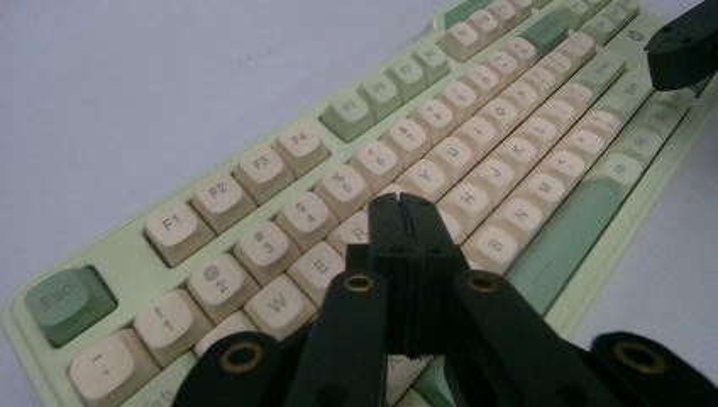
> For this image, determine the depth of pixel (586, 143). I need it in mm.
Pixel (586, 143) sits about 168 millimetres away.
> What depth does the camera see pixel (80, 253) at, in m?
It's 0.127 metres away.
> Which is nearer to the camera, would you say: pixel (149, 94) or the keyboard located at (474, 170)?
Looks like the keyboard located at (474, 170).
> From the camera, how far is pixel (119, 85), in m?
About 0.220 metres.
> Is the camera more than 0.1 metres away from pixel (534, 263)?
yes
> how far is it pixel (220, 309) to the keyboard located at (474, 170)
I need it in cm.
About 11.4 centimetres apart.
